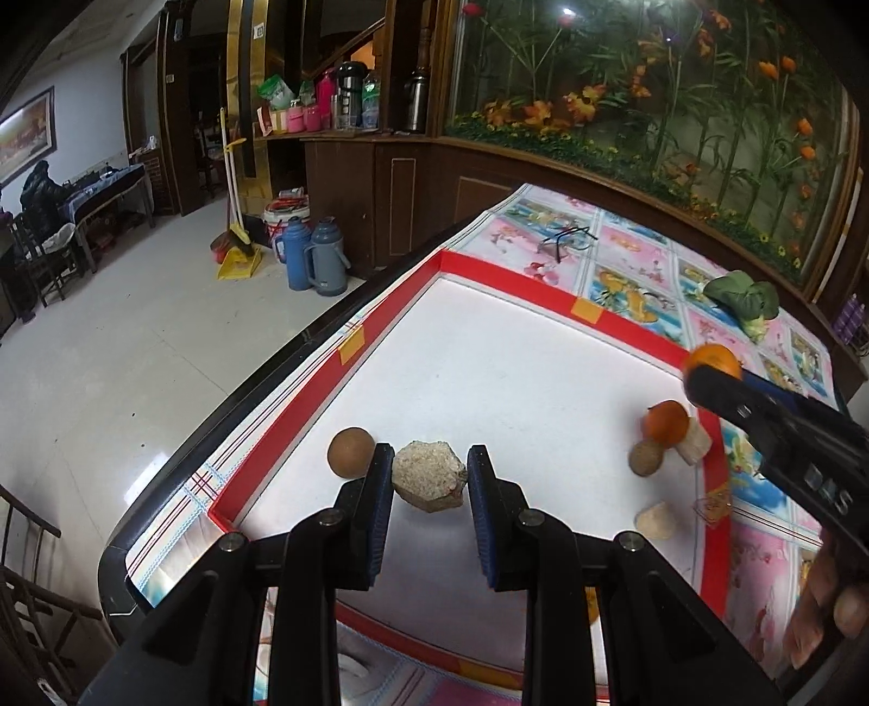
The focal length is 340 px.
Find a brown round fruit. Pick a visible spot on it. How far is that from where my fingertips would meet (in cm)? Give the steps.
Where the fingertips would meet: pixel (430, 455), depth ≈ 13.1 cm
Brown round fruit: pixel (350, 452), depth ≈ 15.2 cm
Ahead = object depth − fingertip depth = 15.2 − 13.1 = 2.1 cm
Right of the fingertips ≈ -3.8 cm
Down from the fingertips ≈ 0.5 cm
Total distance = √(ahead² + right² + down²) = √(2.1² + (-3.8)² + 0.5²) = 4.4 cm
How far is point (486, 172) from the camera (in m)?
1.160
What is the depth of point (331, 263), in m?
1.433
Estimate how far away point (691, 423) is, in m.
0.179
